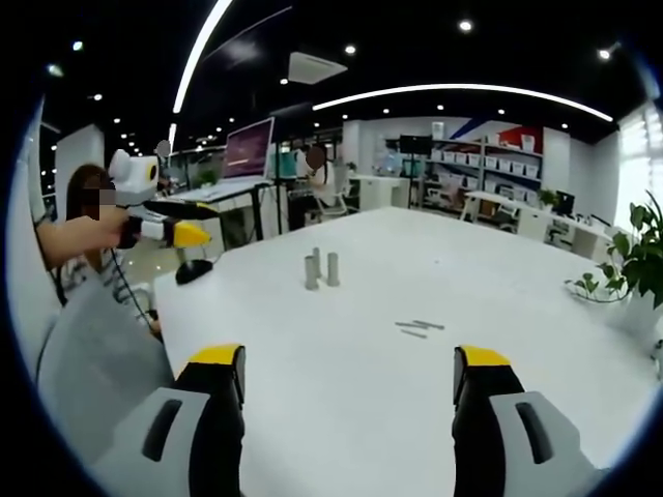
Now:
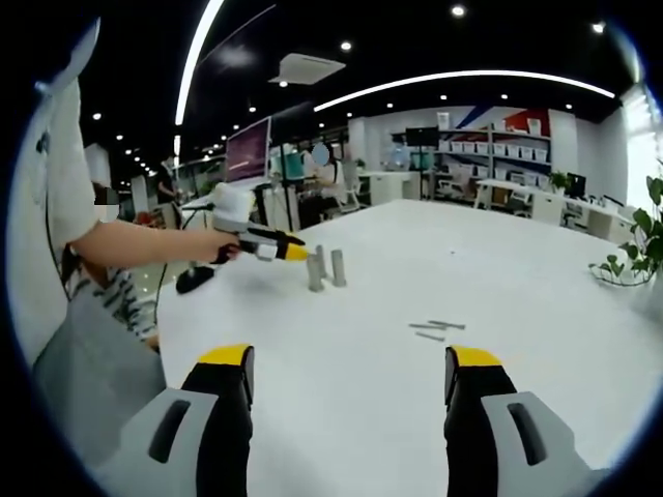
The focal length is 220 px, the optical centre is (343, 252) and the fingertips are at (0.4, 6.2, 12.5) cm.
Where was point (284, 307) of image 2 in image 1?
[279, 302]
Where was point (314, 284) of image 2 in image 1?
[310, 283]
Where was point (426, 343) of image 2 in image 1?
[411, 341]
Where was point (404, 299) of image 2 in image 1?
[392, 301]
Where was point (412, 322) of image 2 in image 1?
[398, 321]
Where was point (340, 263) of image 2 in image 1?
[335, 265]
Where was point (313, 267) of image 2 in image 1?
[310, 268]
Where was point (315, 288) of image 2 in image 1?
[310, 287]
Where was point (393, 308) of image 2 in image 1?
[381, 308]
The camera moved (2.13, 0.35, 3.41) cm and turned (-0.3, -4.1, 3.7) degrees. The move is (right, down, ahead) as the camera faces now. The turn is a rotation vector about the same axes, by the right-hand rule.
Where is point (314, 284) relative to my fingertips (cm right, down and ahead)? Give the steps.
In image 1: (310, 283)
Lens distortion: small
Corrected for the turn = (310, 283) rotated by (0.3, 4.1, -3.7) degrees = (328, 283)
Shift in x = 328 − 314 = 14 px
Pixels from centre = 328 − 343 = -15 px
Depth = (focal length × move right − pixels from centre × move ahead) / shift = (220 × 2.13 − (-15) × 3.41) / 14 = (468.6 − (-51.15)) / 14 = 519.75 / 14 = 37.1 cm
Right of the camera = (x − centre x) × depth / focal length = (314 − 343) × 37.1 / 220 = -4.9 cm
Down from the camera = (y − centre y) × depth / focal length = (284 − 252) × 37.1 / 220 = 5.4 cm
Offset = (right, down, depth) − fingertips = (-4.9, 5.4, 37.1) − (0.4, 6.2, 12.5) = (-5.3, -0.8, 24.6) cm
Between the fingers? no
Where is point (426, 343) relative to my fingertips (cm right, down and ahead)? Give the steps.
In image 1: (411, 341)
Lens distortion: too large to triangulate
Estimated depth ≈ 24.2 cm
Right of the camera ≈ 10.4 cm
Down from the camera ≈ 11.4 cm
Offset = (right, down, depth) − fingertips = (10.4, 11.4, 24.2) − (0.4, 6.2, 12.5) = (10.0, 5.2, 11.7) cm
Between the fingers? no
